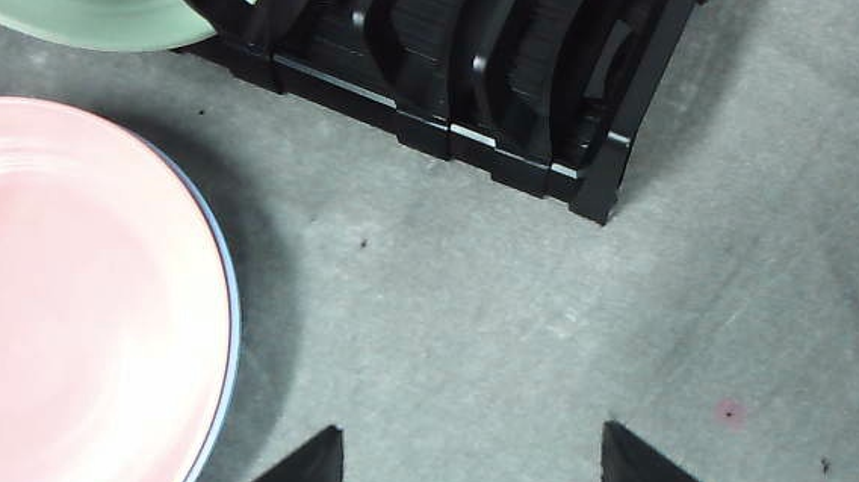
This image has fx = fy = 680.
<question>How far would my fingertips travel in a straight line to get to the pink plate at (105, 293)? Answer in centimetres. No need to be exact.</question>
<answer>My estimate: 23 centimetres.</answer>
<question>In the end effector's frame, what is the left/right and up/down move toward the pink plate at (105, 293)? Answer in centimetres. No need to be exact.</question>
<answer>Move the gripper 15 centimetres left and 4 centimetres down.</answer>
